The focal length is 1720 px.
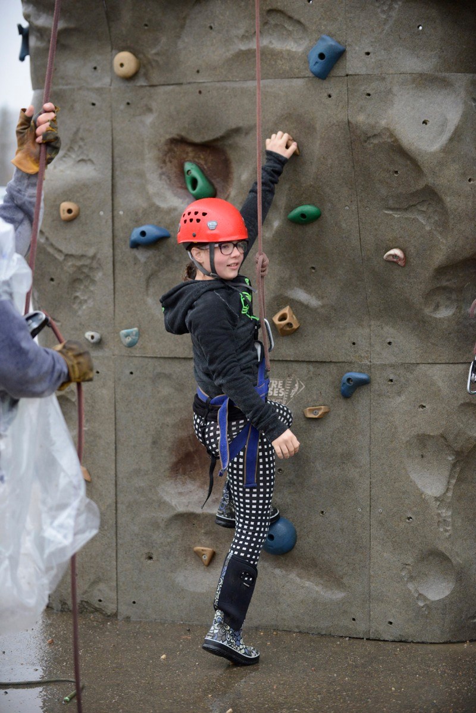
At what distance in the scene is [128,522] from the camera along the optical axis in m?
7.09

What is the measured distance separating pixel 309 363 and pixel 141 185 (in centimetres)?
98

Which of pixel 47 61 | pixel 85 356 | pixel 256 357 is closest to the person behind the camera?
pixel 85 356

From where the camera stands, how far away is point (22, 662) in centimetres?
646

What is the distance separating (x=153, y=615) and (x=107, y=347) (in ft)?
3.72

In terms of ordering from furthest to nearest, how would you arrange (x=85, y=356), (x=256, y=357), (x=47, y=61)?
(x=47, y=61) → (x=256, y=357) → (x=85, y=356)

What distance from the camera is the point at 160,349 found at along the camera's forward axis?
6871 millimetres

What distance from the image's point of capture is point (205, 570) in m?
7.01

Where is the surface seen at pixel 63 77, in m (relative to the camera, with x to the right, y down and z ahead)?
(-0.70, -1.12, 6.86)

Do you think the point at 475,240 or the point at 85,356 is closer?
the point at 85,356

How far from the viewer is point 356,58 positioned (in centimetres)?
612

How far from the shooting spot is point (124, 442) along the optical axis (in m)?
7.04

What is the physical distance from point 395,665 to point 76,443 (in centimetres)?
184

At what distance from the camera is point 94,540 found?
716cm

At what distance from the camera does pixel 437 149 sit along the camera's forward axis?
19.7ft

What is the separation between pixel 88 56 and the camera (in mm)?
6797

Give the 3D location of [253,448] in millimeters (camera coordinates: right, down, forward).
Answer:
(51, 311, 5809)

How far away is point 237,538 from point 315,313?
1003 mm

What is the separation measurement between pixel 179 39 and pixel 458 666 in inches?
101

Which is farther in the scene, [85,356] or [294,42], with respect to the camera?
[294,42]

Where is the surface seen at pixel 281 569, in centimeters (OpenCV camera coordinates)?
(17, 85, 681)

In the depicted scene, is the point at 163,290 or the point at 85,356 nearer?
the point at 85,356

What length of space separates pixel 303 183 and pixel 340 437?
3.25 ft
